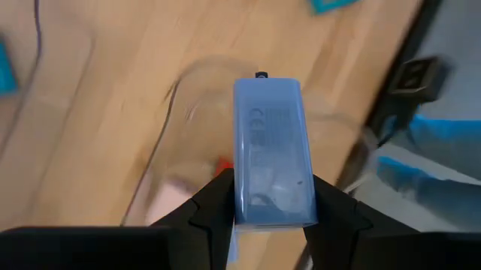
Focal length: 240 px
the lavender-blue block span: 5.5 cm
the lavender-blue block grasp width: 2.7 cm
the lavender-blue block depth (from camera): 8.5 cm
